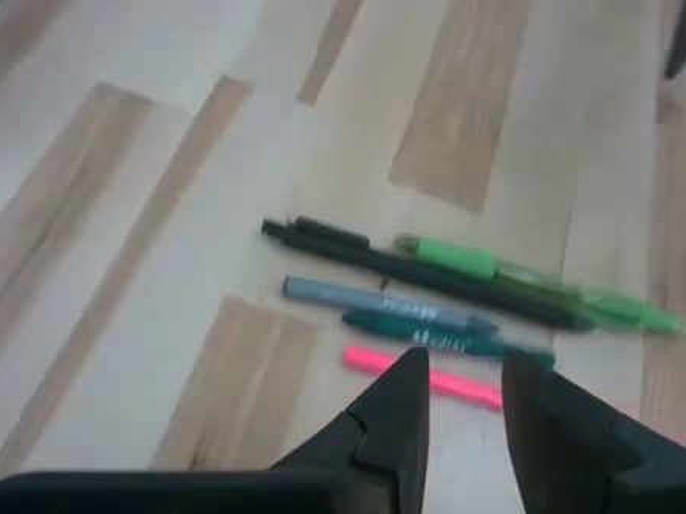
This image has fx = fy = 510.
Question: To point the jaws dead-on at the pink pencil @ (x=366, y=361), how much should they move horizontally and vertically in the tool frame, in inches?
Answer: Left: 1.2 in, then down: 1.6 in.

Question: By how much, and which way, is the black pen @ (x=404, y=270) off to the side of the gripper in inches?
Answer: Left: 0.6 in.

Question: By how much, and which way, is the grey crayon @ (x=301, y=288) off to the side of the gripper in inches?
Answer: Left: 2.2 in.

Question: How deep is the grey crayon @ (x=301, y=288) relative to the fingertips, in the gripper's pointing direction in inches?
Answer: 3.6 in.

